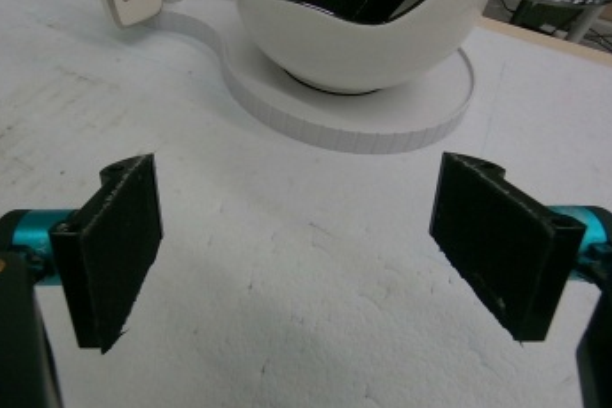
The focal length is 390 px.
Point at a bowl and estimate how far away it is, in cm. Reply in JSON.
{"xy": [353, 52], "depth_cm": 17.8}
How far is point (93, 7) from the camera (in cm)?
29.7
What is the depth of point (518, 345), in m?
0.15
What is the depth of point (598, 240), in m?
0.08
